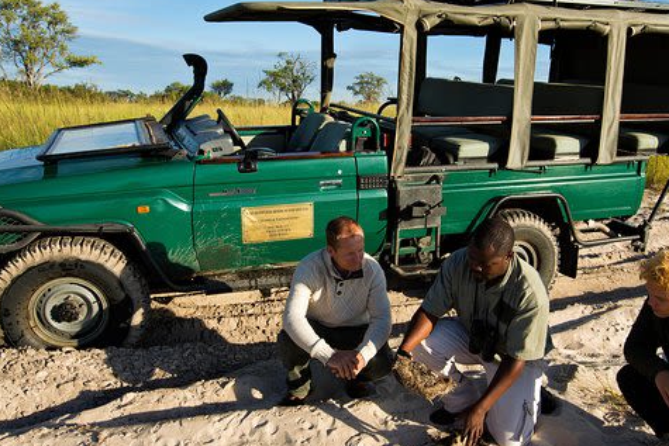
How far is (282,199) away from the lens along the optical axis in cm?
456

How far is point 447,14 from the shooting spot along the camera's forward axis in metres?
4.54

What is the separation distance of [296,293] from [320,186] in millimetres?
1219

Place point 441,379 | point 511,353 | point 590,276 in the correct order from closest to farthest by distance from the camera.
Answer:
point 511,353 < point 441,379 < point 590,276

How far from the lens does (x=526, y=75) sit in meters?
4.96

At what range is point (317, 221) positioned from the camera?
15.3 feet

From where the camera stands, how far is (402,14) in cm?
445

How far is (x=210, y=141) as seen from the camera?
15.2 ft

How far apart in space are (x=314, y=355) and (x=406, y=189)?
5.82 feet

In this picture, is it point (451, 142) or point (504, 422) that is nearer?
point (504, 422)

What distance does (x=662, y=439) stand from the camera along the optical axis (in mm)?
3355

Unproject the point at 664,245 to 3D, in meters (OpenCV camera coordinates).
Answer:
(3.92, 0.27, 7.38)

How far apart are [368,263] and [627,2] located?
345cm

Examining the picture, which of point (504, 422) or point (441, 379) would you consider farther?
point (441, 379)

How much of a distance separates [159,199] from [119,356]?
42.4 inches

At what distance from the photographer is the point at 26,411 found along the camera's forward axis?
12.6ft

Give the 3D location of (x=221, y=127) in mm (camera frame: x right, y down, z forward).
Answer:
(-908, -777, 5176)

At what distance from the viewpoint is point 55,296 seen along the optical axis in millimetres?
4359

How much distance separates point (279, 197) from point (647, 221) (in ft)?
11.5

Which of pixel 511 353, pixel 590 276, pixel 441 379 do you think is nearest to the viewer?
pixel 511 353

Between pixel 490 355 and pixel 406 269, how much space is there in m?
1.64

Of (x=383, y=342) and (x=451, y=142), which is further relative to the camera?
(x=451, y=142)

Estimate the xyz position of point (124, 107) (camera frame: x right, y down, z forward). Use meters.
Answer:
(-3.75, -2.08, 11.54)
